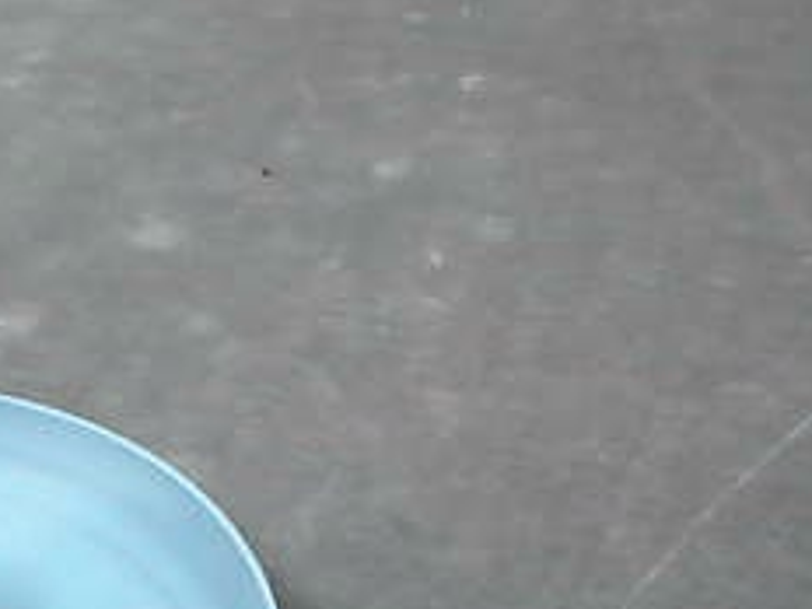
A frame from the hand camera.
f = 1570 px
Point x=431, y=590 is 0.0 centimetres above the table.
